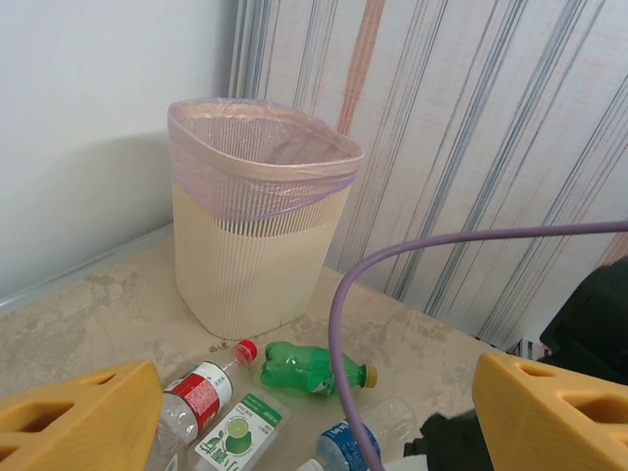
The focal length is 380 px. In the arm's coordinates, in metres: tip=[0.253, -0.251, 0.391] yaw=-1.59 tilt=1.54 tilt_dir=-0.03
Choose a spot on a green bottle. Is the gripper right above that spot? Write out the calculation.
Green bottle: pixel (297, 367)
Spot straight below the gripper: below the image
Offset right in the image ≈ 0.045 m
Offset up in the image ≈ 0.303 m
Image right, in the arm's axes = (cos(yaw), sin(yaw)) = (cos(-1.59), sin(-1.59)) = (-0.019, -1.000)
Image up, in the arm's axes = (-sin(yaw), cos(yaw)) = (1.000, -0.019)
Move = offset right · image right + offset up · image up = 0.045 · (-0.019, -1.000) + 0.303 · (1.000, -0.019) = (0.302, -0.051) m
New position = tip + move = (0.253, -0.251) + (0.302, -0.051) = (0.555, -0.302) m
Distance to move = √(0.302² + (-0.051)²) = 0.306 m
Lined up (within 0.02 m)? 0.306 ≥ 0.02, so no
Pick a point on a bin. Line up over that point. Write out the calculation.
Bin: pixel (265, 174)
Spot straight below the gripper: below the image
Offset right in the image ≈ -0.038 m
Offset up in the image ≈ 0.345 m
Image right, in the arm's axes = (cos(yaw), sin(yaw)) = (cos(-1.59), sin(-1.59)) = (-0.019, -1.000)
Image up, in the arm's axes = (-sin(yaw), cos(yaw)) = (1.000, -0.019)
Move = offset right · image right + offset up · image up = -0.038 · (-0.019, -1.000) + 0.345 · (1.000, -0.019) = (0.346, 0.031) m
New position = tip + move = (0.253, -0.251) + (0.346, 0.031) = (0.599, -0.220) m
Distance to move = √(0.346² + 0.031²) = 0.347 m
Lined up to begin with (within 0.02 m)? 0.347 ≥ 0.02, so no
